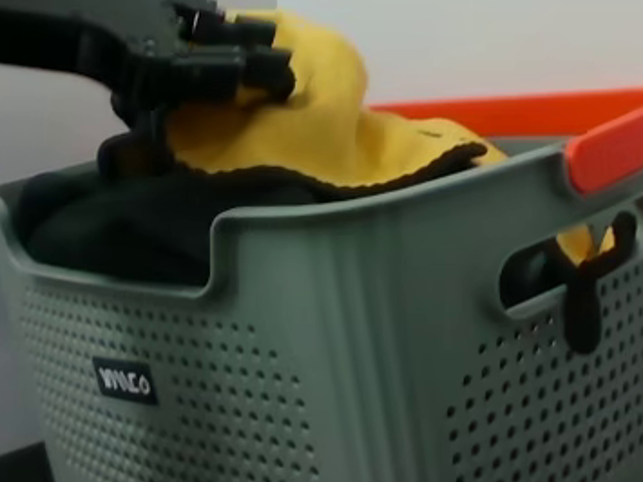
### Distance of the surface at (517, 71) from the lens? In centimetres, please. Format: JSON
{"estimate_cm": 64.8}

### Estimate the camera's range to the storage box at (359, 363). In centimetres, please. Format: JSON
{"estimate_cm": 42.9}

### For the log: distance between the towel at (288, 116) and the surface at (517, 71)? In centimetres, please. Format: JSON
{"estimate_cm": 21.4}

